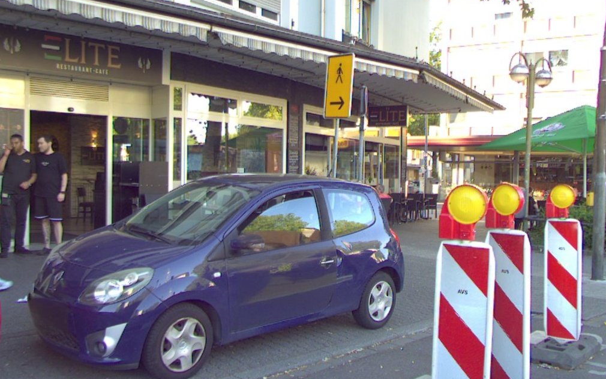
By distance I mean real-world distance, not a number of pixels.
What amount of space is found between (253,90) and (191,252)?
339 inches

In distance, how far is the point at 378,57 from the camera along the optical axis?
38.3 ft

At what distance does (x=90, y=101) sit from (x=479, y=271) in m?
7.19

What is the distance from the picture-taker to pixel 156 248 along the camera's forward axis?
445cm

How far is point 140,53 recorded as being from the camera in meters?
10.4

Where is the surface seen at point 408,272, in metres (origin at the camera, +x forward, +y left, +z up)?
(8.96, -1.56, -1.18)

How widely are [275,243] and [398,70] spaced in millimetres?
7211

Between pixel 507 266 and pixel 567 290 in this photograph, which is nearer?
pixel 567 290

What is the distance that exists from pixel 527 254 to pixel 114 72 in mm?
8055

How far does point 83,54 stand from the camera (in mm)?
9691

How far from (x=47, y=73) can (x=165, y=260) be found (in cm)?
707

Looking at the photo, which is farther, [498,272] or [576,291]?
[498,272]

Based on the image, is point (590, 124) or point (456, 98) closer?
point (590, 124)

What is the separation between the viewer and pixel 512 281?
28.3 ft

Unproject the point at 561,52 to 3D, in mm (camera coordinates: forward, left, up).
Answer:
(32872, -14001, 7174)

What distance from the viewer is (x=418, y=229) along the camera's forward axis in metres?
15.3

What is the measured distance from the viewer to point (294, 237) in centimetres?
573

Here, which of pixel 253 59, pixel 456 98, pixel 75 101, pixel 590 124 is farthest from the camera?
pixel 456 98

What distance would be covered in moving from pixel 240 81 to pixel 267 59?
0.91 meters

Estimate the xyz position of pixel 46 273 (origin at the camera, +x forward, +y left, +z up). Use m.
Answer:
(4.62, 2.02, -0.64)

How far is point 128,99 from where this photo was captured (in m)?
11.1

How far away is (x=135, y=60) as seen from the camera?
10.4 meters

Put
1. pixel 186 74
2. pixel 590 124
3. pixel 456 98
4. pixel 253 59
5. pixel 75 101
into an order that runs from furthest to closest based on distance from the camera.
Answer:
1. pixel 456 98
2. pixel 590 124
3. pixel 253 59
4. pixel 186 74
5. pixel 75 101
